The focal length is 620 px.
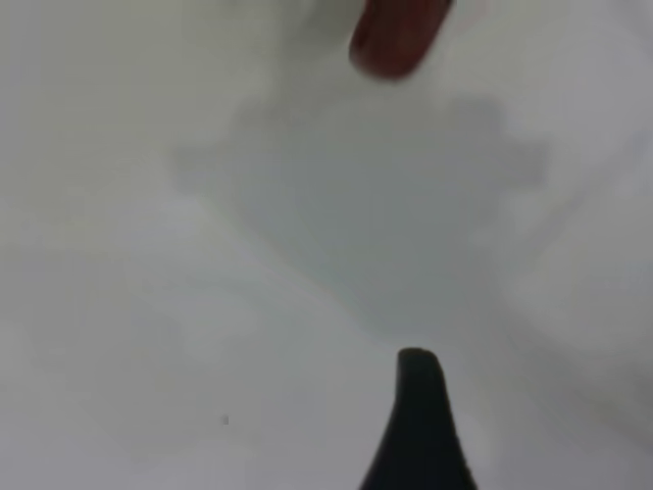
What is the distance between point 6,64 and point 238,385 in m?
0.181

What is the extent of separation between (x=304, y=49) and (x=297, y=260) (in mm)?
95

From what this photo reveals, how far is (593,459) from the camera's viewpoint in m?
0.350

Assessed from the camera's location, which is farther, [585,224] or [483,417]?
[483,417]

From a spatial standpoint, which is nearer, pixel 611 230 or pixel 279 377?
pixel 611 230

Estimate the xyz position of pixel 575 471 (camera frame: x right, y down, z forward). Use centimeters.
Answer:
(13.6, 12.3, 35.4)

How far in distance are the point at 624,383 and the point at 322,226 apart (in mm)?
180

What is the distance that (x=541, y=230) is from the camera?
288 millimetres

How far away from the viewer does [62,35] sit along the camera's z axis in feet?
0.817

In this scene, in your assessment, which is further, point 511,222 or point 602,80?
point 511,222

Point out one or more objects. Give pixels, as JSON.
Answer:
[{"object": "red cup", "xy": [397, 35]}]

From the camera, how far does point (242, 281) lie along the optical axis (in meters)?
0.298

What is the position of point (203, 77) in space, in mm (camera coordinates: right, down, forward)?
(-53, -72, 256)

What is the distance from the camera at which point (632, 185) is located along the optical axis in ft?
0.913

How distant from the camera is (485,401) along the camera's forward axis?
0.331 metres

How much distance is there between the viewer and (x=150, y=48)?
0.251 metres

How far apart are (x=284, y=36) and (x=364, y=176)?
0.067 metres

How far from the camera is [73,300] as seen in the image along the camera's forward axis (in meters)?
0.302
